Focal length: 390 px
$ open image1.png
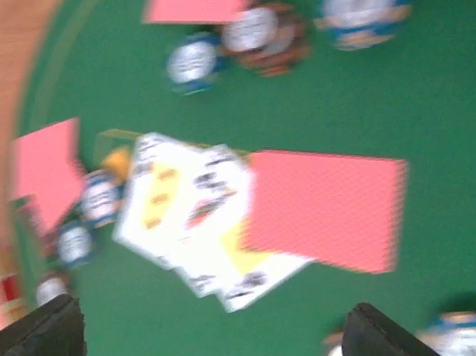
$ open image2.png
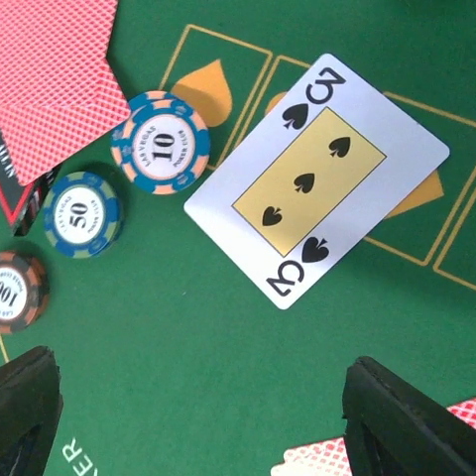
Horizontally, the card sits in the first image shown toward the left.
